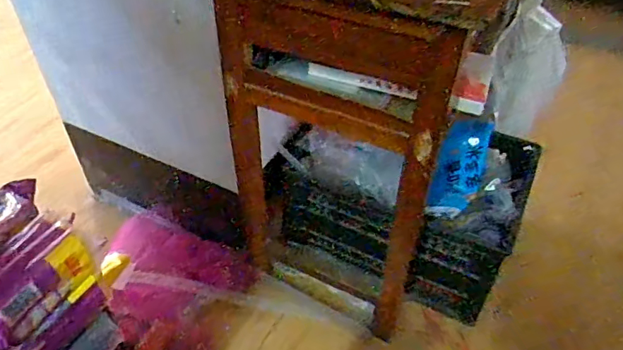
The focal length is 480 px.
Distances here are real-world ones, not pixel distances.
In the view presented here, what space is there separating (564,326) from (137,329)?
0.839 metres

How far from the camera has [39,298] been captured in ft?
1.623

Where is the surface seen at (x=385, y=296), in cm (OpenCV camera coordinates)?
(16.5, 27.0, 107.8)

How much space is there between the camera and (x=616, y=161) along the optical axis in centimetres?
71.2

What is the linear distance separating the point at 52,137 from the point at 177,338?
2.719ft

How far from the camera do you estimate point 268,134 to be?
40.45 inches

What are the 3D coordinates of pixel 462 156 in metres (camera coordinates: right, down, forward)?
(0.323, -0.040, 1.030)

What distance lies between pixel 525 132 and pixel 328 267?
21.37 inches

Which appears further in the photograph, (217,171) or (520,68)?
(217,171)

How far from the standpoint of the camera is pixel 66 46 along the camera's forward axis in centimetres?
96.6

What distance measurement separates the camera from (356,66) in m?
0.674

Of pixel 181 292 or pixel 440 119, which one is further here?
pixel 181 292

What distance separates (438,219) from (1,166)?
1.318 metres

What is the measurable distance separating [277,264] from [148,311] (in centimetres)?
29.9

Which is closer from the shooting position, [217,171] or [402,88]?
[402,88]

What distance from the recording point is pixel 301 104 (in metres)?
0.757

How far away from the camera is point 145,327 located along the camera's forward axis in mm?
1042

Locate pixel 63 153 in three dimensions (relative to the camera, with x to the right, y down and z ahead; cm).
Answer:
(-78.5, -6.8, 151.6)

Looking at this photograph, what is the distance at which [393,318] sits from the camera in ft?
3.511

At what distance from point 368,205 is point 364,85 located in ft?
1.265

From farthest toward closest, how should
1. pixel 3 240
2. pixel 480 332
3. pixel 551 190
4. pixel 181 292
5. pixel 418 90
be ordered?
pixel 181 292 > pixel 480 332 > pixel 551 190 > pixel 418 90 > pixel 3 240

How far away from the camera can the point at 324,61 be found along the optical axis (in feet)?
2.259

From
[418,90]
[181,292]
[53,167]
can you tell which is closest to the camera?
[418,90]
